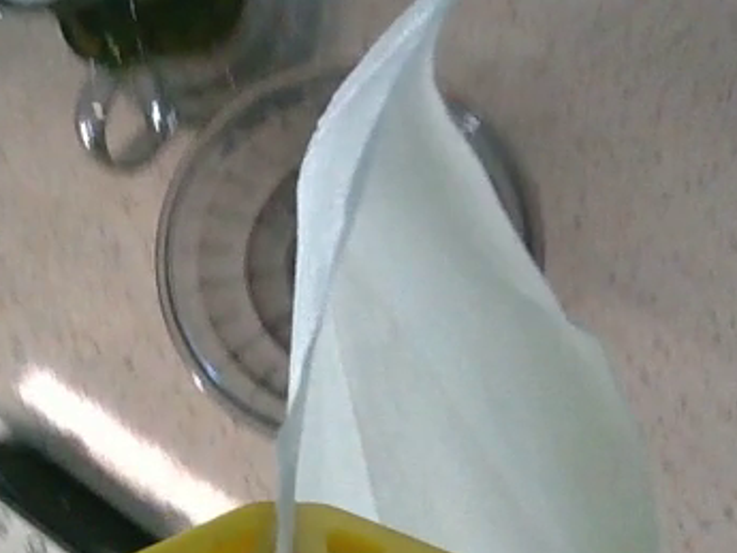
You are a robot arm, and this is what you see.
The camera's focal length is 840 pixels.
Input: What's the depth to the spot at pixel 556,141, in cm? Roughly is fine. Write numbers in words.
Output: thirty-eight centimetres
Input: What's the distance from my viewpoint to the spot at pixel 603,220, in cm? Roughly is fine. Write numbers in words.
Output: thirty-eight centimetres
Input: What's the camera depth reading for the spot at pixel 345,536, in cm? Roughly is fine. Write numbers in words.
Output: eight centimetres
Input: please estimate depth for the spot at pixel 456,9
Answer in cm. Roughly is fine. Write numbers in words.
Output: thirty-nine centimetres
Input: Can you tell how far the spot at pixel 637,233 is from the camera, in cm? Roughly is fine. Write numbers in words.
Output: thirty-seven centimetres
